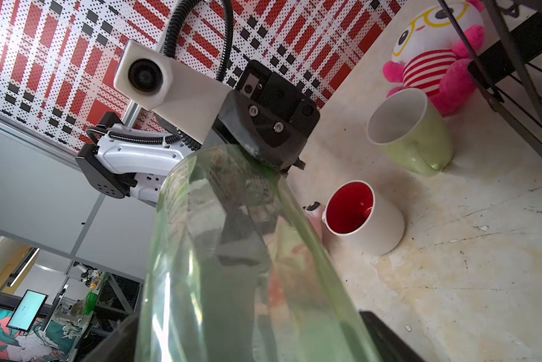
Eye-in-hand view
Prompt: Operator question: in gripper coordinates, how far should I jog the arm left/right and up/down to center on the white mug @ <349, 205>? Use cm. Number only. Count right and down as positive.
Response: [16.1, 11.3]

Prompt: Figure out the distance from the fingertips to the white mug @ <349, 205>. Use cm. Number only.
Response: 35.5

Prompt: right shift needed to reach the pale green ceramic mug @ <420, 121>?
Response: yes

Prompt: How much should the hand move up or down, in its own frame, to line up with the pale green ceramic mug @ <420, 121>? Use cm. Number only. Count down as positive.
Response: -2.0

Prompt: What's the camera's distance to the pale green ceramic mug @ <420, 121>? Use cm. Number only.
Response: 31.0

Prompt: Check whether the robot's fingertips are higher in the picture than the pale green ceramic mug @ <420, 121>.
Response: no

